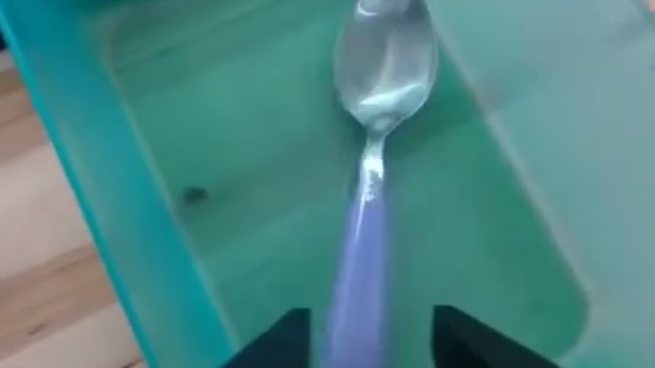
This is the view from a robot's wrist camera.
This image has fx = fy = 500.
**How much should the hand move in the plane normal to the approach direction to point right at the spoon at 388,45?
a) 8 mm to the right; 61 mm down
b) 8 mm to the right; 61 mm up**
b) 8 mm to the right; 61 mm up

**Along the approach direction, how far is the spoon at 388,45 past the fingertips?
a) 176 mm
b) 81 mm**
b) 81 mm

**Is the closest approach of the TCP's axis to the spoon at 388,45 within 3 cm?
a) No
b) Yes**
a) No

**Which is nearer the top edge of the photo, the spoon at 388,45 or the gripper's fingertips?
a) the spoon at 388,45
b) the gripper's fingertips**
a) the spoon at 388,45

